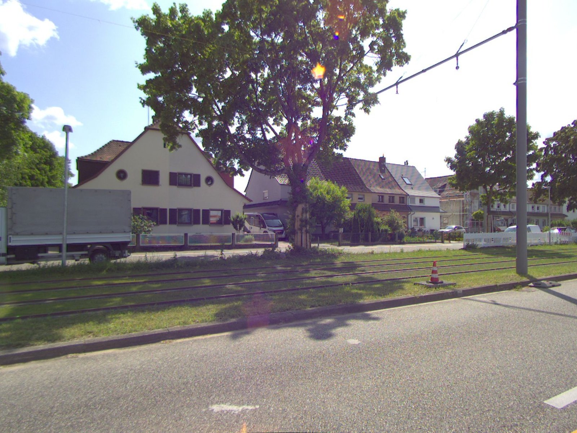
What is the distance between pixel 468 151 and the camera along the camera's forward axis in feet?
83.2

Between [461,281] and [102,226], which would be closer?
[461,281]

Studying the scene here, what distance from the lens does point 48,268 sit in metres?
10.9

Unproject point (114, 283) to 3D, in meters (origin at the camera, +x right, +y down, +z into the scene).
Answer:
(-4.52, 1.66, 9.23)

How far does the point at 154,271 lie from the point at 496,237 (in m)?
24.0

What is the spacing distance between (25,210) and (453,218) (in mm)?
54102

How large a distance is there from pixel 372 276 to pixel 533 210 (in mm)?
67604

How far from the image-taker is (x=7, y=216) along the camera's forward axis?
1174 cm

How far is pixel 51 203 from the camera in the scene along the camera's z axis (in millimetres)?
12422

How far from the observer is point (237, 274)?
35.8ft

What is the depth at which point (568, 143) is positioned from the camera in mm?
33686

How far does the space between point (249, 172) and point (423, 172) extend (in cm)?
3404

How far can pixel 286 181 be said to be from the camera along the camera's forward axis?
60.1ft

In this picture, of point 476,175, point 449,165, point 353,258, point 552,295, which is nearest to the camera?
point 552,295

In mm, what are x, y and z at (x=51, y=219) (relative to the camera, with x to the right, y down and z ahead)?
(-8228, 118, 12383)

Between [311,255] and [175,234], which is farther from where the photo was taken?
[175,234]

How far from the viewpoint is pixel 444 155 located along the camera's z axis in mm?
27610

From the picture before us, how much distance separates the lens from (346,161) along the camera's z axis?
4689 cm

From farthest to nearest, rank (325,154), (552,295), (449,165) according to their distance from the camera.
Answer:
1. (449,165)
2. (325,154)
3. (552,295)

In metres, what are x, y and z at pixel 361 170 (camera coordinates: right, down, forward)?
(9.59, -5.79, 46.71)

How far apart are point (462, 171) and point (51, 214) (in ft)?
81.8

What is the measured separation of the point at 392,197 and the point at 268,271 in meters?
37.8

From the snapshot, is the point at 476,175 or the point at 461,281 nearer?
the point at 461,281
